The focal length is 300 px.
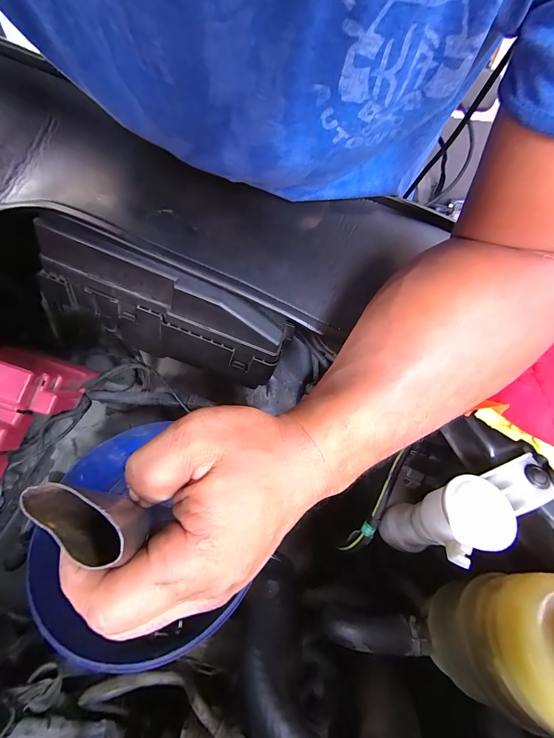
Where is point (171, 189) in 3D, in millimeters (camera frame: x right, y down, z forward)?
(-101, -173, 291)

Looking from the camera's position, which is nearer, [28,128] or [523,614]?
[523,614]

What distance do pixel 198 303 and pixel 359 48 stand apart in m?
0.178

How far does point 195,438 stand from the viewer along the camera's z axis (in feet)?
0.445

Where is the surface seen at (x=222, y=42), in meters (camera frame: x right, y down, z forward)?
(-0.027, -0.163, 0.151)

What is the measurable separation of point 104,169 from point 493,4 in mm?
303

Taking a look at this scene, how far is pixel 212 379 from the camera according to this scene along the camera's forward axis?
1.264ft

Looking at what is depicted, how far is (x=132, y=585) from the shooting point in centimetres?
11.2

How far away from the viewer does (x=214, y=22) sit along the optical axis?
0.143m

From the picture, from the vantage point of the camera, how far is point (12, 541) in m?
0.325

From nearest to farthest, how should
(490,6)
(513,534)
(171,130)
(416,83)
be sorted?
(490,6) → (416,83) → (513,534) → (171,130)

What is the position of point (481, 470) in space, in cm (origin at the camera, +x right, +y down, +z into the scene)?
(15.0, 7.5, 22.2)

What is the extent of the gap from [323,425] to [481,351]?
0.104 meters

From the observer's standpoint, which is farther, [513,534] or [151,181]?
[151,181]

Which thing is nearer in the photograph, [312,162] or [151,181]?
[312,162]

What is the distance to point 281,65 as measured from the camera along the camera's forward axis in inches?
6.13

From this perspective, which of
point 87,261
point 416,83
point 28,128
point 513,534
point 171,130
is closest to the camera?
point 416,83

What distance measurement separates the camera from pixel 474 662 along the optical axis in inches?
7.37

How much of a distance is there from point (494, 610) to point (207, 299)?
28.3cm

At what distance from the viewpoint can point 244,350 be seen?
10.78 inches

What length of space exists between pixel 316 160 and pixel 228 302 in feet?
0.393

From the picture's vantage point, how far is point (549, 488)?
20.9 centimetres

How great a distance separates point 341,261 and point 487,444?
0.654 feet
